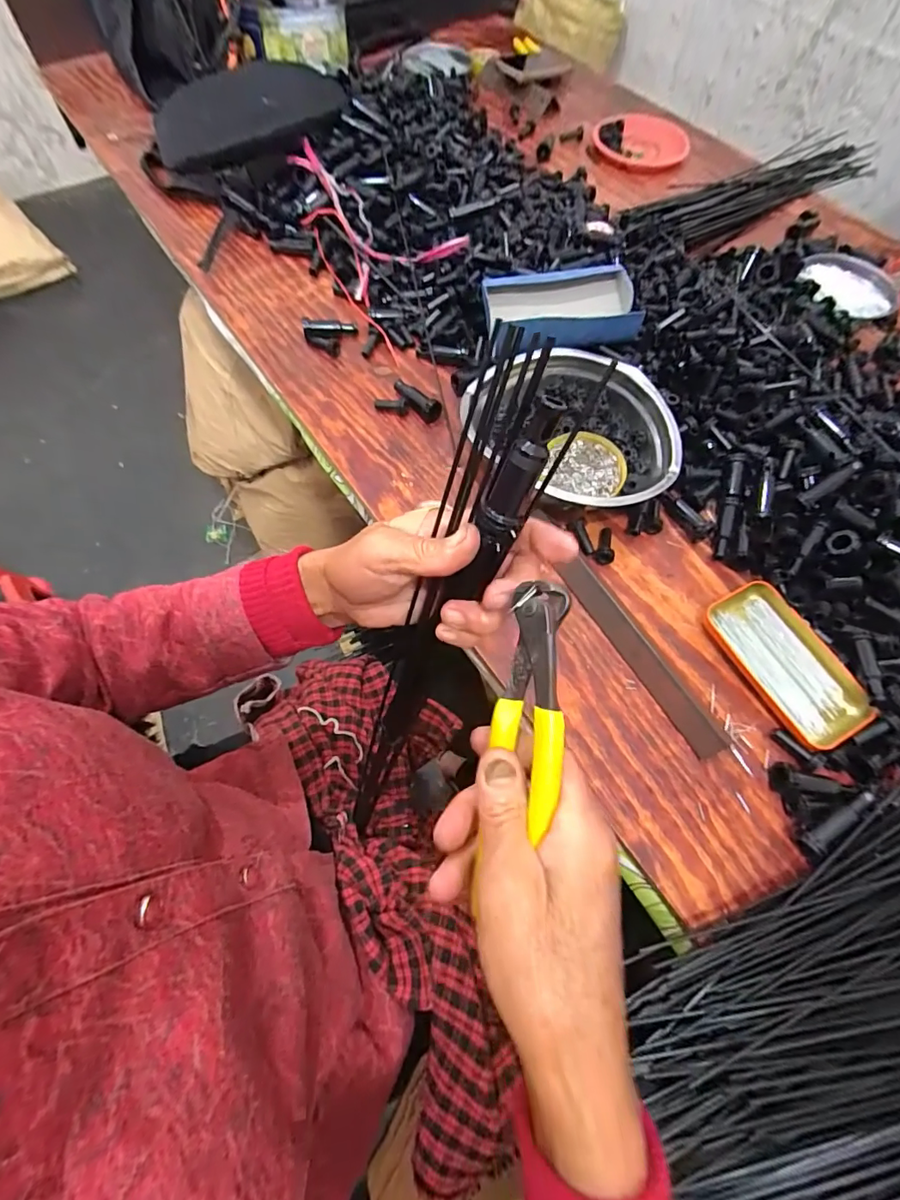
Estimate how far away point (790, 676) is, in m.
0.420
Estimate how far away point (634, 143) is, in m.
0.838
